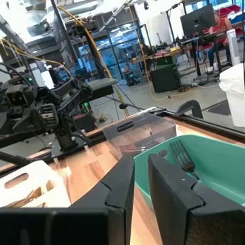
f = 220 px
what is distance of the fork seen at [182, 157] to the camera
About 0.419 metres
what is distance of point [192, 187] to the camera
About 0.071 metres
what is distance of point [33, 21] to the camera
About 4.592 metres
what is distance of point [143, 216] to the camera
About 0.359 metres
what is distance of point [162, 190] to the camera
About 0.084 metres
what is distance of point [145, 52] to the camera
About 5.079 metres
